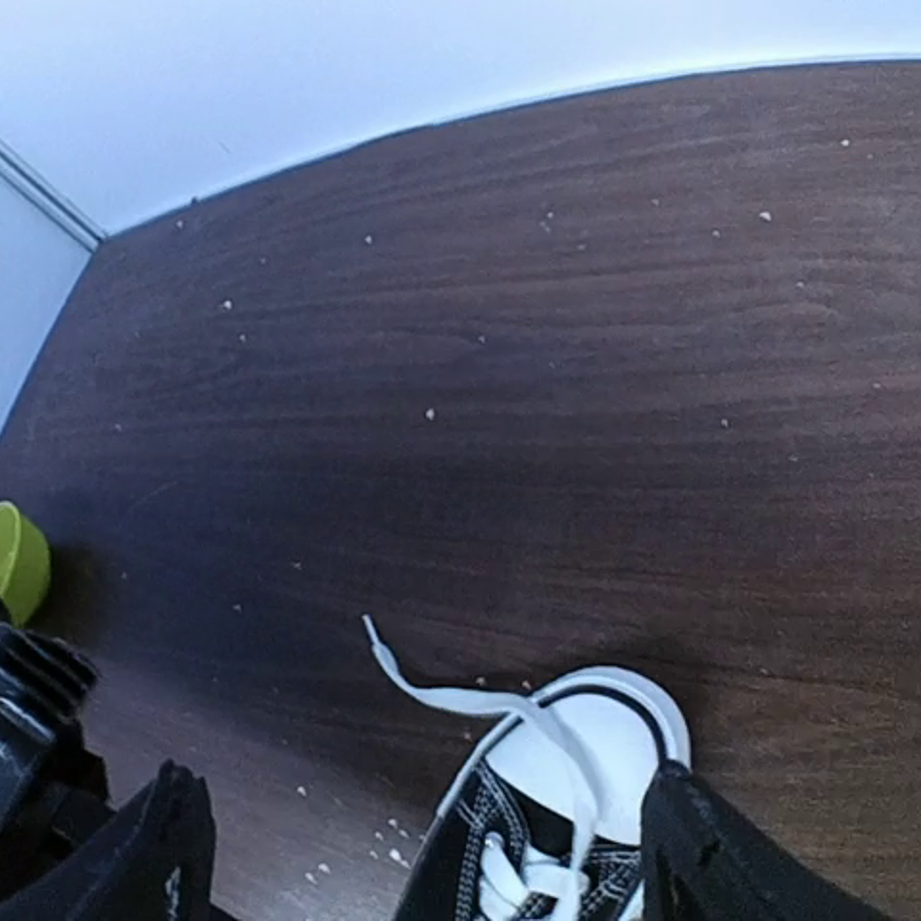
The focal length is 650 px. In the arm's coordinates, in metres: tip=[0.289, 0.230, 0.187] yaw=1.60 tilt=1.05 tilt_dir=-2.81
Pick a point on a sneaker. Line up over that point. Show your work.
Sneaker: pixel (532, 839)
Going straight down, the gripper lands at: (609, 803)
Offset right in the image ≈ -0.029 m
Offset up in the image ≈ -0.010 m
Image right, in the arm's axes = (cos(yaw), sin(yaw)) = (cos(1.60), sin(1.60)) = (-0.029, 1.000)
Image up, in the arm's axes = (-sin(yaw), cos(yaw)) = (-1.000, -0.029)
Move = offset right * image right + offset up * image up = -0.029 * (-0.029, 1.000) + (-0.010) * (-1.000, -0.029) = (0.011, -0.029) m
Goal = tip + move = (0.289, 0.230) + (0.011, -0.029) = (0.300, 0.201) m
Distance to move = sqrt(0.011^2 + (-0.029)^2) = 0.031 m
Lined up before the move (within 0.02 m)? 0.031 >= 0.02, so no
